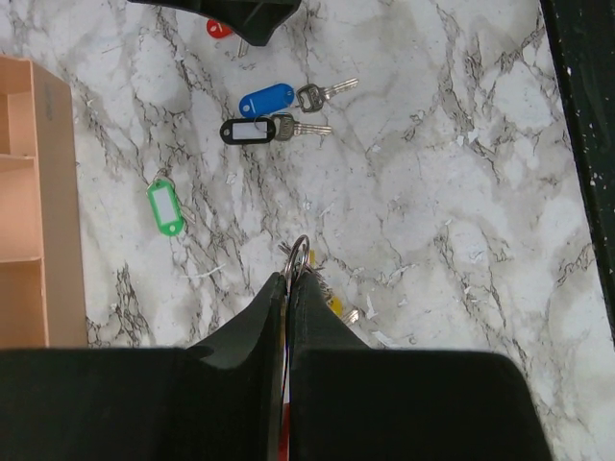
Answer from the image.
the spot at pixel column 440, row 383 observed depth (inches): 1.2
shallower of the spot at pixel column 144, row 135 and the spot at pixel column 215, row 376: spot at pixel column 215, row 376
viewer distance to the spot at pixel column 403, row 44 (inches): 12.4
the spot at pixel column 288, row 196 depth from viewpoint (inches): 12.3
